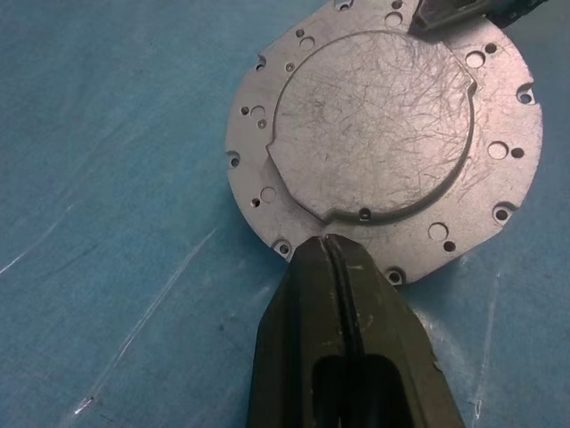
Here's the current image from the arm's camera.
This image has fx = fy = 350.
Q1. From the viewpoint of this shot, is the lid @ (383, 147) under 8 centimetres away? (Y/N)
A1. N.

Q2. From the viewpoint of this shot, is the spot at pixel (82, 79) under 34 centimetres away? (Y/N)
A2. Y.

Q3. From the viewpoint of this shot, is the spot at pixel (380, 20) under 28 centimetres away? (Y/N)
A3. Y.

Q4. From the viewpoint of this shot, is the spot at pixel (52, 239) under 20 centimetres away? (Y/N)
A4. Y.

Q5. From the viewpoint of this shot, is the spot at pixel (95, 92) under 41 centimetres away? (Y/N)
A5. Y.

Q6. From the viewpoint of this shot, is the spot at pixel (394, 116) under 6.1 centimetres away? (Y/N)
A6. N.

